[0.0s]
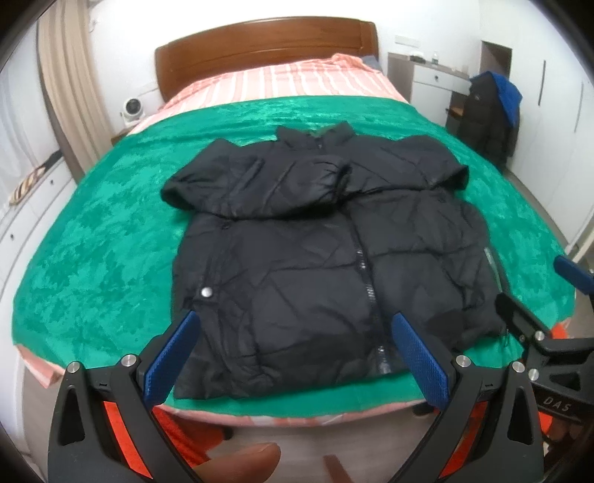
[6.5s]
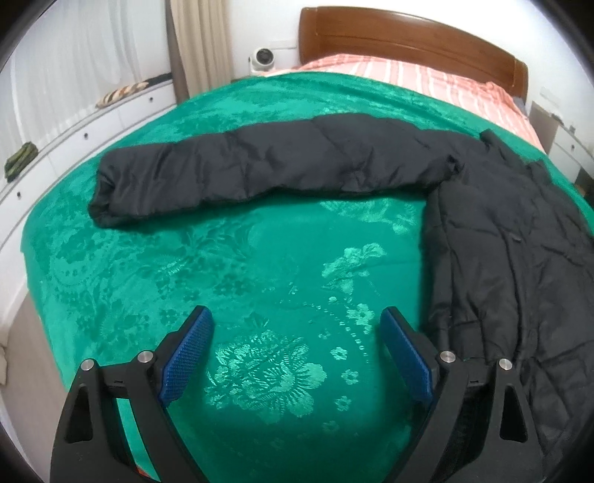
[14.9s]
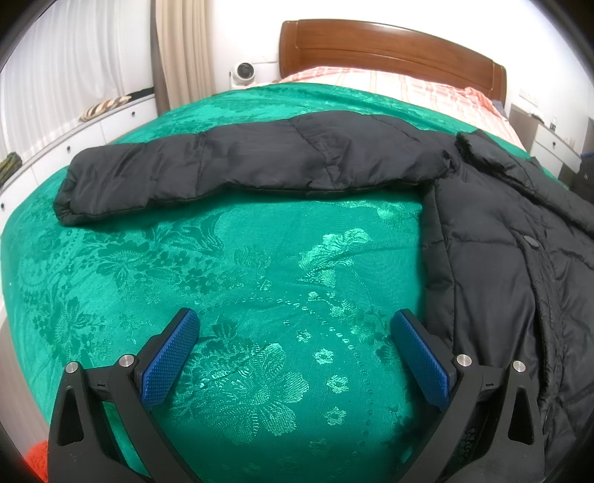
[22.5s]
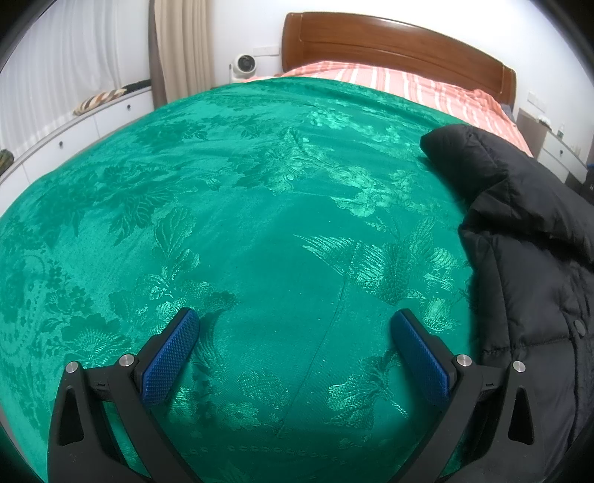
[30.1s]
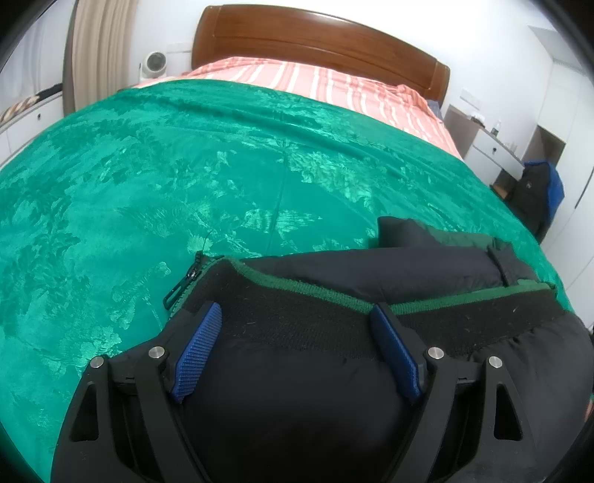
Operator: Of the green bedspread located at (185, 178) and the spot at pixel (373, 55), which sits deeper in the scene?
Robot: The spot at pixel (373, 55).
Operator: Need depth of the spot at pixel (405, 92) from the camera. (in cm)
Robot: 117cm.
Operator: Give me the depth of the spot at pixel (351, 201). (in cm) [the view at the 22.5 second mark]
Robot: 18cm.
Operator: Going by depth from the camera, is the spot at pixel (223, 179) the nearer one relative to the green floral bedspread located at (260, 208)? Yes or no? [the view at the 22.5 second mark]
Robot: No.
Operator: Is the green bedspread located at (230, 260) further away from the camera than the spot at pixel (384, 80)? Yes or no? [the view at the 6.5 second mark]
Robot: No.
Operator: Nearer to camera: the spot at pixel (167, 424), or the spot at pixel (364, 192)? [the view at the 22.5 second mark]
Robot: The spot at pixel (167, 424).
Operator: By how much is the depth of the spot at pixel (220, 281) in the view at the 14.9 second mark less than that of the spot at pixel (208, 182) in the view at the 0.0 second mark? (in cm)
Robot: 28cm.
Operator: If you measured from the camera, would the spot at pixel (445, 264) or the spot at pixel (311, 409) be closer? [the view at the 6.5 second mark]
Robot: The spot at pixel (311, 409).
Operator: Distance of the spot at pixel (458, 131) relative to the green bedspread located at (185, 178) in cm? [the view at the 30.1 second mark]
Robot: 191cm.
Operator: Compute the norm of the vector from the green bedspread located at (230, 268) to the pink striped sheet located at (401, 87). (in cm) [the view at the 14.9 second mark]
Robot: 152cm.
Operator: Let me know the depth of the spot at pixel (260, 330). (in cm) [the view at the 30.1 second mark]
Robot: 12cm.
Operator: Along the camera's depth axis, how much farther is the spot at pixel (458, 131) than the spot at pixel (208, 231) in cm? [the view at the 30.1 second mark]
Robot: 111cm.
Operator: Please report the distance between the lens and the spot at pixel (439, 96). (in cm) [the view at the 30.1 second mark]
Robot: 122cm.
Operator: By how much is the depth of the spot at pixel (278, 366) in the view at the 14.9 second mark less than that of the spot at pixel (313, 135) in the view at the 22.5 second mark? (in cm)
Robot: 19cm.
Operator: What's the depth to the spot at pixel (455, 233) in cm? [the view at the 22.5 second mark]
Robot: 16cm.
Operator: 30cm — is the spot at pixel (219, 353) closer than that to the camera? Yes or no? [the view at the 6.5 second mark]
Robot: Yes.
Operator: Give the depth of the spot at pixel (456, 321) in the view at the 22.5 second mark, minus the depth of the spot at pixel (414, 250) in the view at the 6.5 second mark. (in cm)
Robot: -7cm.
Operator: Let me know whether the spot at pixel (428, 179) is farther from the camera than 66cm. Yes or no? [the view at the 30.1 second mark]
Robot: No.
